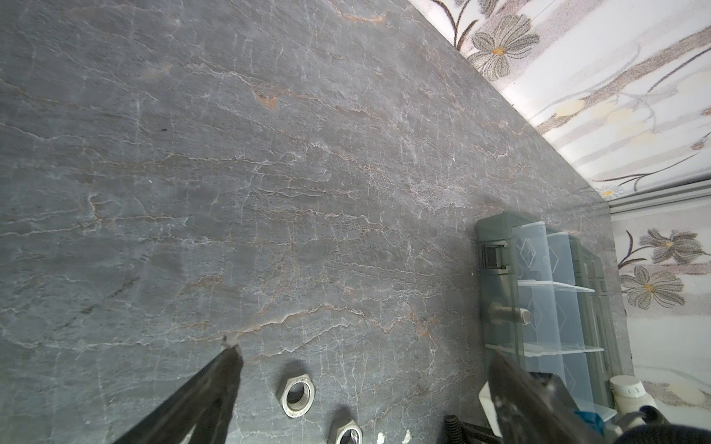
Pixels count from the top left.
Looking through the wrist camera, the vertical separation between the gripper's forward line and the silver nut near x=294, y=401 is 10.3 centimetres down.
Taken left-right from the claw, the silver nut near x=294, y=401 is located 4.8 centimetres left.
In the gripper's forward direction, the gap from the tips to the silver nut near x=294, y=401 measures 4.2 centimetres.
